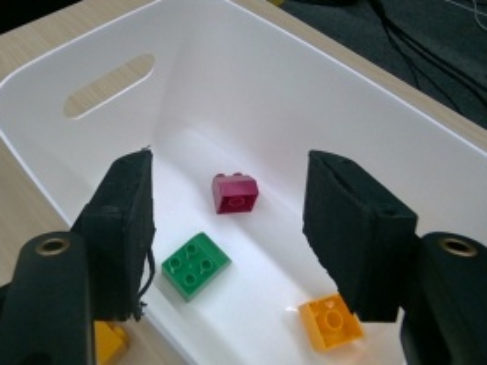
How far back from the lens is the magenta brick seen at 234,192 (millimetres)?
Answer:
309 mm
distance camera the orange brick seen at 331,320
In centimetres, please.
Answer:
26.6 cm
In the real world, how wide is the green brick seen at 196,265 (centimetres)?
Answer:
4.3 cm
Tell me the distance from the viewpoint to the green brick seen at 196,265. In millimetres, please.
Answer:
286 mm
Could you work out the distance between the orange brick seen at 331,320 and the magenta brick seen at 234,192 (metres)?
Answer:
0.115 m
